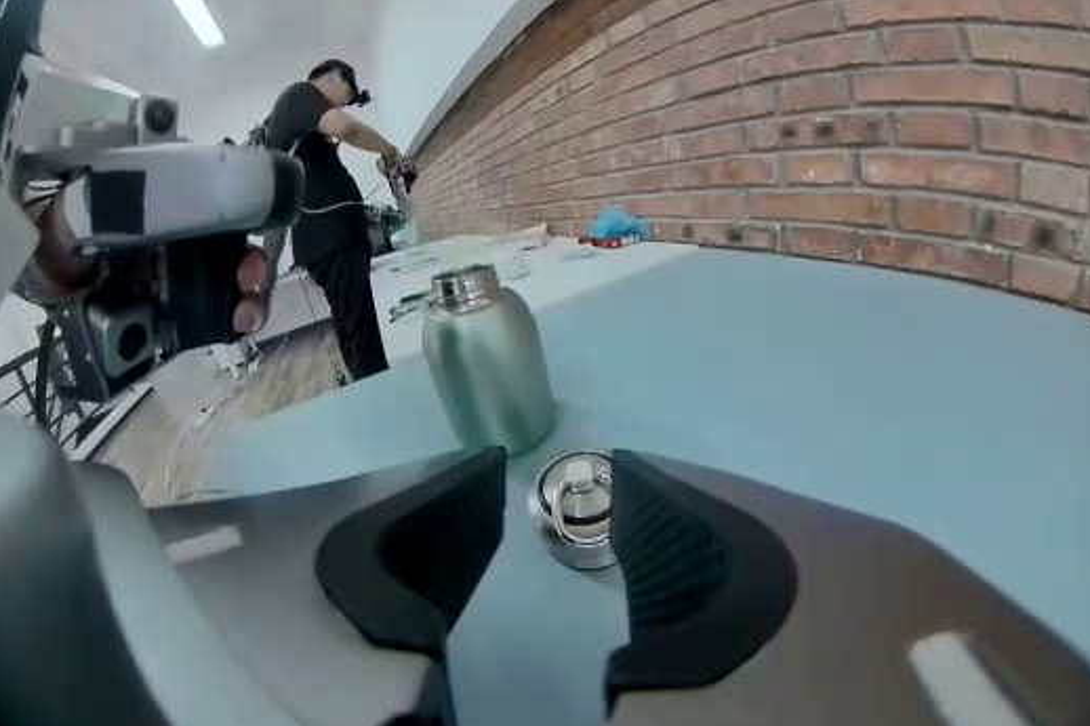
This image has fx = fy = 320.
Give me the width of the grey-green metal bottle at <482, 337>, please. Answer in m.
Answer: About 0.067 m.
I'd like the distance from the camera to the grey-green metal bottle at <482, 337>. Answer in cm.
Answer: 17.0 cm.
